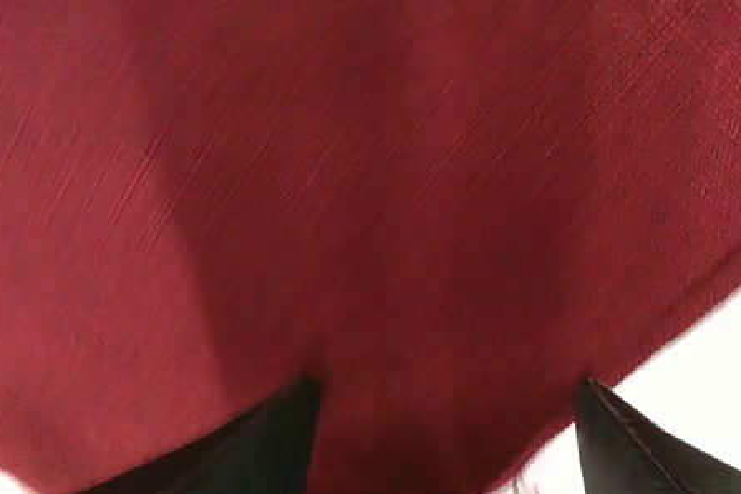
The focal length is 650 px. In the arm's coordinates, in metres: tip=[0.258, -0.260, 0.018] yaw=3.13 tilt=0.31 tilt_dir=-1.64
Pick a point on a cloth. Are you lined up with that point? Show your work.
Cloth: at (441, 163)
Spot straight below the gripper: (442, 387)
Gap right in the image ≈ 0.001 m
Gap up in the image ≈ 0.054 m
Image right, in the arm's axes = (cos(yaw), sin(yaw)) = (cos(3.13), sin(3.13)) = (-1.000, 0.012)
Image up, in the arm's axes = (-sin(yaw), cos(yaw)) = (-0.012, -1.000)
Move = gap right × image right + gap up × image up = 0.001 × (-1.000, 0.012) + 0.054 × (-0.012, -1.000) = (-0.002, -0.054) m
New position = tip + move = (0.258, -0.260) + (-0.002, -0.054) = (0.256, -0.314) m
Length of the move = √((-0.002)² + (-0.054)²) = 0.054 m
Lined up (within 0.02 m)? 0.054 ≥ 0.02, so no
